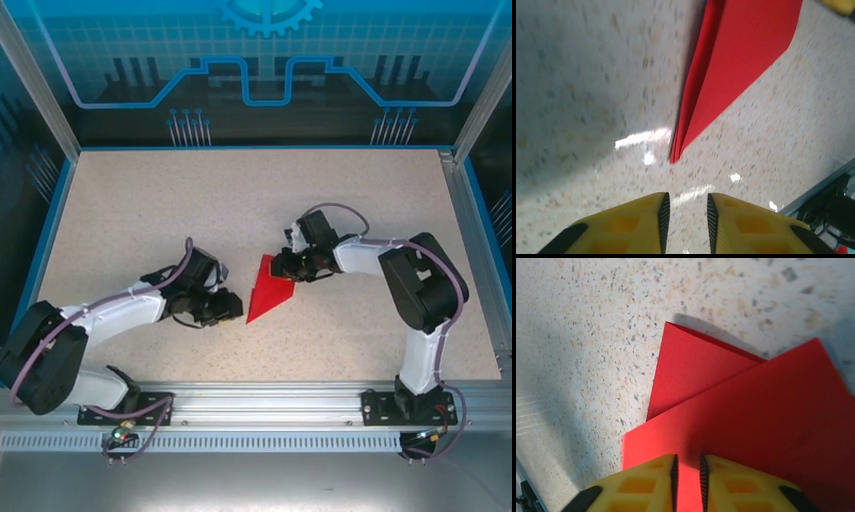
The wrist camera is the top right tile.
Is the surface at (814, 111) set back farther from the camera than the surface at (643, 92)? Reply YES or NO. YES.
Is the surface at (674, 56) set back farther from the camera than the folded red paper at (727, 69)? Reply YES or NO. NO.
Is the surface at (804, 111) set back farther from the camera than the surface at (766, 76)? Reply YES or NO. YES.
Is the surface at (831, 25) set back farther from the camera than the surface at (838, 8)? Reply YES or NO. YES.
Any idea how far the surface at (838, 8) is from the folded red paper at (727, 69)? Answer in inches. 3.4 inches.
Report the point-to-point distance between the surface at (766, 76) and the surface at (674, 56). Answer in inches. 3.6 inches.
